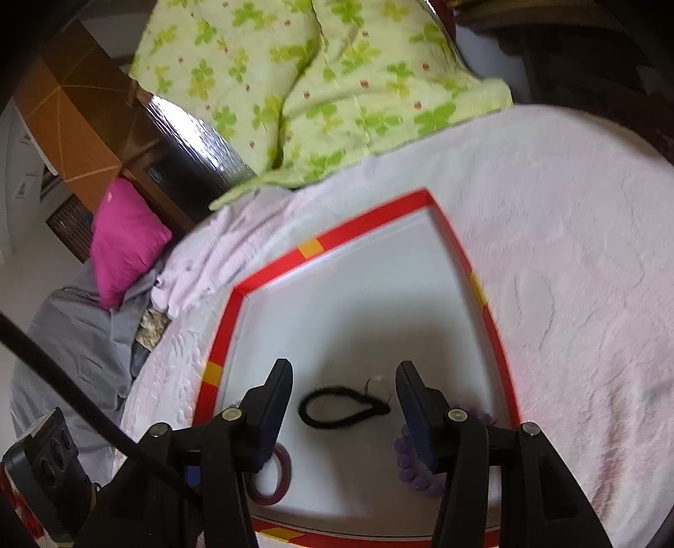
Depth check: is the surface at (427, 288) in front of the surface at (373, 149) from the camera's point of view? Write 1 for yes and 0 for no. 1
Which is farther from the spot the photo was taken from, the surface at (482, 315) or the surface at (426, 248)? Answer in a sentence. Comparing how far the surface at (482, 315) and the surface at (426, 248) are from the camera, the farther is the surface at (426, 248).
Between the surface at (430, 412) and the surface at (306, 361), which is further from where the shot was taken? Answer in a sentence. Measured from the camera, the farther of the surface at (306, 361) and the surface at (430, 412) is the surface at (306, 361).
Guess how far the surface at (193, 168) is from the lens. Answer in a sentence. In camera coordinates, the surface at (193, 168) has a depth of 80.6 cm.
From the surface at (427, 288), how far is the surface at (482, 315)? Answer in a sentence. Between the surface at (427, 288) and the surface at (482, 315), the distance is 5.5 cm.
